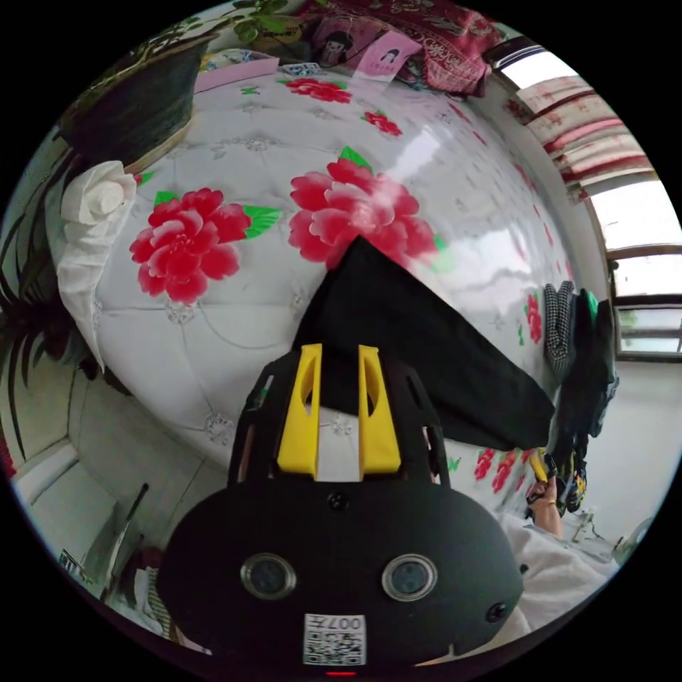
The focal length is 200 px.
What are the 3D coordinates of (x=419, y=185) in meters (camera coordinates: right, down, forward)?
(0.148, -0.313, 0.295)

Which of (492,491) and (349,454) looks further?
(492,491)

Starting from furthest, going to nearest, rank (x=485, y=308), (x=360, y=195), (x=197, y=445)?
(x=485, y=308)
(x=360, y=195)
(x=197, y=445)

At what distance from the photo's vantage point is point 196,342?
17.9 cm

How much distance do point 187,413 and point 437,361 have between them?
0.346 m

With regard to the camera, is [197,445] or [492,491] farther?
[492,491]

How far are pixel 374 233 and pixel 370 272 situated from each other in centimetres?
6.5

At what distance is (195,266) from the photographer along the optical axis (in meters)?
0.178

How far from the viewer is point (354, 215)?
24.7cm

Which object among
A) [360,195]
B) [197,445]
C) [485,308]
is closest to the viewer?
[197,445]

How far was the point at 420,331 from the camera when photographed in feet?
0.958

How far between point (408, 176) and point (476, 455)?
604mm

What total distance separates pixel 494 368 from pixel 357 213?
0.402 metres

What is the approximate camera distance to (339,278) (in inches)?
9.29

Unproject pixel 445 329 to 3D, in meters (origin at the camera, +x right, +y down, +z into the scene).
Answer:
(0.166, -0.027, 0.299)

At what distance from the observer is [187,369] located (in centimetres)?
17.4

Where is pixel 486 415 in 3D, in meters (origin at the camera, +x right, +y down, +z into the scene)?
(0.299, 0.144, 0.339)

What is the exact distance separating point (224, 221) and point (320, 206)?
4.96 inches

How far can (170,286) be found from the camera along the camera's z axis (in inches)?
6.55

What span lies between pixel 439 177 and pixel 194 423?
0.621 meters

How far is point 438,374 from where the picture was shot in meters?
0.292

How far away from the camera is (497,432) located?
14.25 inches

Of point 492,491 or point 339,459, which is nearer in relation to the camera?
point 339,459
